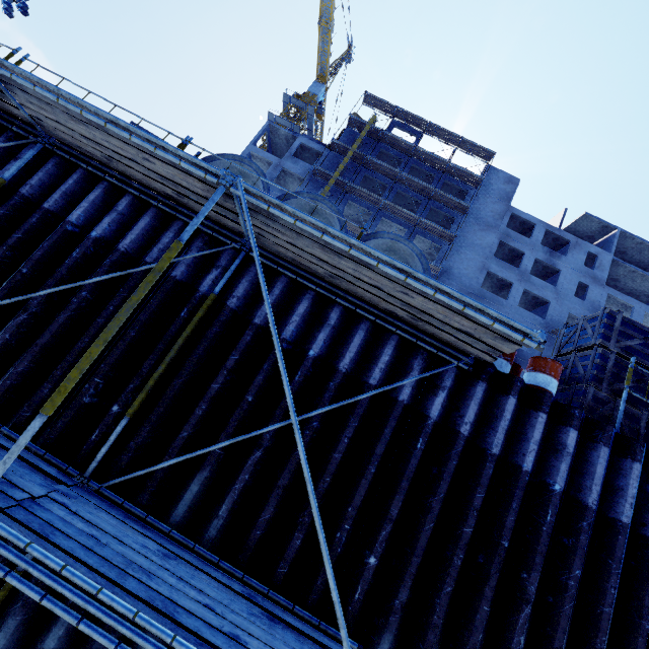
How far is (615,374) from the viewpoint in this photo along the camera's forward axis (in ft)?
20.3

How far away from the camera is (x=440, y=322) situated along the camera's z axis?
14.6 ft

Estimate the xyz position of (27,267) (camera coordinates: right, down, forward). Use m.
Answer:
(-4.55, -0.88, 4.98)

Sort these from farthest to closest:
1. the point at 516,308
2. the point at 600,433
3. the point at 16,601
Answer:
the point at 516,308 → the point at 600,433 → the point at 16,601

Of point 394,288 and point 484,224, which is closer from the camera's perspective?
point 394,288

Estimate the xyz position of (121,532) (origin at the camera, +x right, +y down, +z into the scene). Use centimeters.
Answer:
(-223, 229, 356)

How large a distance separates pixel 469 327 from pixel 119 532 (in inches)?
186

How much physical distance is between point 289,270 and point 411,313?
6.76ft

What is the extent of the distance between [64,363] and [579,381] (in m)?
8.93

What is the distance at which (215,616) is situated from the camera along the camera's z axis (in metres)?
3.11

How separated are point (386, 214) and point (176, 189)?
31866mm

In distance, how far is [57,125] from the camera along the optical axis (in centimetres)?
496

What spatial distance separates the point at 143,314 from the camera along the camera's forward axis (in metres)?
4.90

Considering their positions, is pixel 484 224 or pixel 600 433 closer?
pixel 600 433

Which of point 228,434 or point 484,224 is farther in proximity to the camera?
point 484,224

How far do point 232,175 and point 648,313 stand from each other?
147 feet

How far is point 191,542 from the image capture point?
4.01m

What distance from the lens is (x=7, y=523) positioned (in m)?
2.83

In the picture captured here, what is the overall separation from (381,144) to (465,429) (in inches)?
1532

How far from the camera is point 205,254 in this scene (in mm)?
5223

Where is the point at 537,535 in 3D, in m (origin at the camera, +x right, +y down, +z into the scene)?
(2.93, 2.90, 4.45)

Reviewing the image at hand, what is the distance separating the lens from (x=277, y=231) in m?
4.45

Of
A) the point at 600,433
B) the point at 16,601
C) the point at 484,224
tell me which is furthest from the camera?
the point at 484,224
